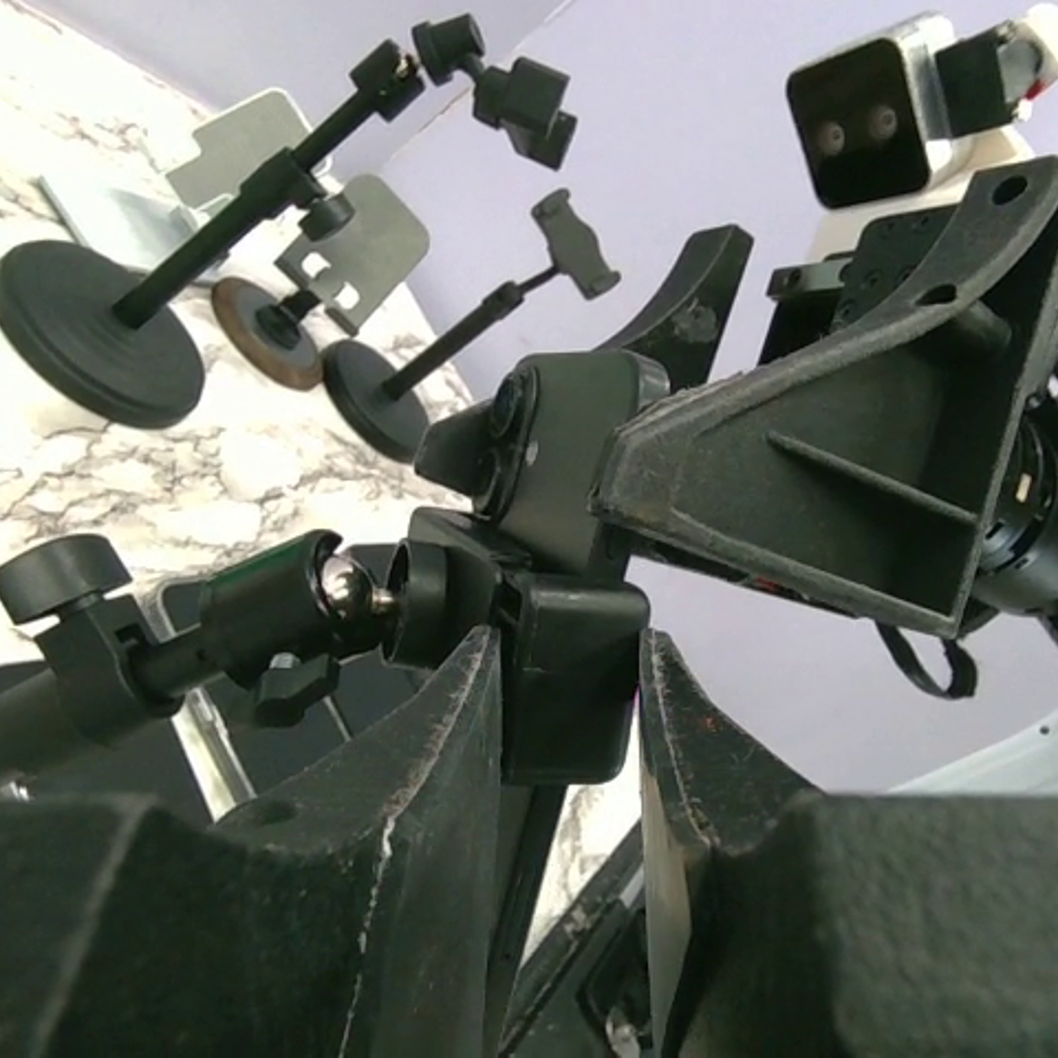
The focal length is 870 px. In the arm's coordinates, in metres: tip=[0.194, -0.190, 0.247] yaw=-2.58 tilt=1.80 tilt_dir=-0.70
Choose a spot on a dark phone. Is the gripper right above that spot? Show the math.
Dark phone: at (146, 761)
Where the gripper would land: (572, 649)
Offset right in the picture ≈ 0.010 m (as if seen from straight overhead; perspective puts the point's pixel left of the landing spot)
Offset up in the picture ≈ 0.133 m (as if seen from straight overhead; perspective puts the point's pixel below the landing spot)
Picture right, in the arm's axes = (cos(yaw), sin(yaw)) = (cos(-2.58), sin(-2.58)) = (-0.846, -0.533)
Picture up, in the arm's axes = (-sin(yaw), cos(yaw)) = (0.533, -0.846)
Move = offset right × picture right + offset up × picture up = 0.010 × (-0.846, -0.533) + 0.133 × (0.533, -0.846) = (0.062, -0.118) m
Target = tip + move = (0.194, -0.190) + (0.062, -0.118) = (0.256, -0.308) m
Length of the move = √(0.062² + (-0.118)²) = 0.133 m
Lined up (within 0.02 m)? 0.133 ≥ 0.02, so no
